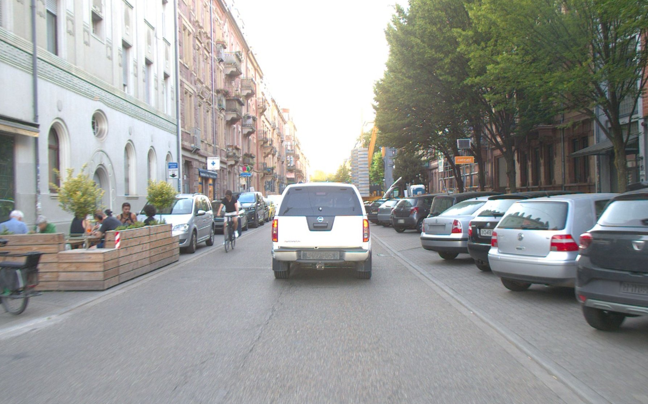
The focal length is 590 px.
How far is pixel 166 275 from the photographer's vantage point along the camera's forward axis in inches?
457

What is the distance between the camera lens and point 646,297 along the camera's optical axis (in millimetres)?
5514

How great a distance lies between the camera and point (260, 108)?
67517 mm

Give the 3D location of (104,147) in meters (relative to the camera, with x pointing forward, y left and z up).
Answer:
(20.61, 7.69, 1.83)

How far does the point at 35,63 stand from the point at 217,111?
26.5 metres

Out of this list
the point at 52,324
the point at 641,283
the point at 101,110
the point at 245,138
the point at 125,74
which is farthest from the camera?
the point at 245,138

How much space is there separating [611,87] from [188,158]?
913 inches

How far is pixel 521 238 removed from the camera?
8.43 meters

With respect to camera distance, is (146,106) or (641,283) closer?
(641,283)

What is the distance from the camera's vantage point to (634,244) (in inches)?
223

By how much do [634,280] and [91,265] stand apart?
7916mm

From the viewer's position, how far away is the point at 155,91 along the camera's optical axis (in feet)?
88.9

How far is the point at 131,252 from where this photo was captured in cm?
1088

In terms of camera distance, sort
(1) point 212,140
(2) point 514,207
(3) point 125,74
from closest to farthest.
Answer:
(2) point 514,207 < (3) point 125,74 < (1) point 212,140

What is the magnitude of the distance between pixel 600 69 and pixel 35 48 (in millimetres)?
14543

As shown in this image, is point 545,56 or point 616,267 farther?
point 545,56

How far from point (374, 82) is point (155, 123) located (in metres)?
12.7

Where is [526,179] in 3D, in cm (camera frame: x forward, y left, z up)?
(3611, -1251, 132)

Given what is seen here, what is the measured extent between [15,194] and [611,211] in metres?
13.7

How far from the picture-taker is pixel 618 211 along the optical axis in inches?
235

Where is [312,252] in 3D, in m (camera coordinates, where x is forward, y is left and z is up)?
(10.04, 0.21, -0.82)

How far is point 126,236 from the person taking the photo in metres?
10.7

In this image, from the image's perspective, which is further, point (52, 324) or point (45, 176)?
point (45, 176)
